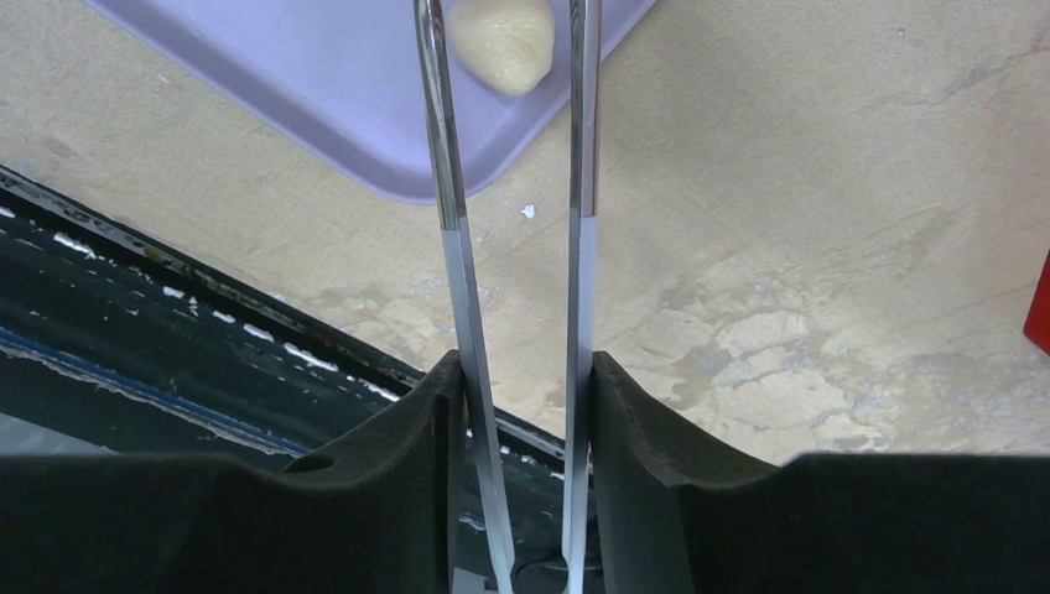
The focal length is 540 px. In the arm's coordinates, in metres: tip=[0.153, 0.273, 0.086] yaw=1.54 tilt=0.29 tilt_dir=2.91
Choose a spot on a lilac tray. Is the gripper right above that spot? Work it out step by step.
Lilac tray: at (311, 61)
Spot straight below the gripper: (519, 230)
Offset right in the image ≈ -0.064 m
Offset up in the image ≈ 0.065 m
Image right, in the arm's axes = (cos(yaw), sin(yaw)) = (cos(1.54), sin(1.54)) = (0.031, 1.000)
Image up, in the arm's axes = (-sin(yaw), cos(yaw)) = (-1.000, 0.031)
Move = offset right · image right + offset up · image up = -0.064 · (0.031, 1.000) + 0.065 · (-1.000, 0.031) = (-0.067, -0.062) m
Target = tip + move = (0.153, 0.273) + (-0.067, -0.062) = (0.086, 0.211) m
Length of the move = √((-0.067)² + (-0.062)²) = 0.091 m
Lined up (within 0.02 m)? 0.091 ≥ 0.02, so no
